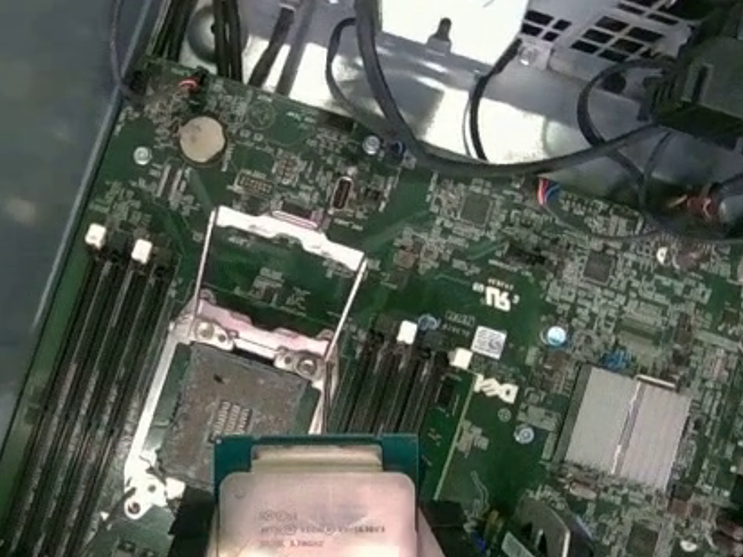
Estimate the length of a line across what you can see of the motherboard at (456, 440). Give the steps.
Real span ~ 30.6 cm
Endpoints: (50, 315), (736, 527)
Span in the image = sqrt((736 - 50)**2 + (527 - 315)**2) = 718 px
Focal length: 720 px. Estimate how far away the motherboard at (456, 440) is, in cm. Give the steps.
Depth = focal length * real span / span in the image = 720 * 30.6 / 718 = 30.7 cm
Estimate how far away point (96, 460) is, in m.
0.31
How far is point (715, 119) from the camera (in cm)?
24.5
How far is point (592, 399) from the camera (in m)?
0.29
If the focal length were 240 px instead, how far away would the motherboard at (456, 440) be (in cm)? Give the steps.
Depth = focal length * real span / span in the image = 240 * 30.6 / 718 = 10.2 cm
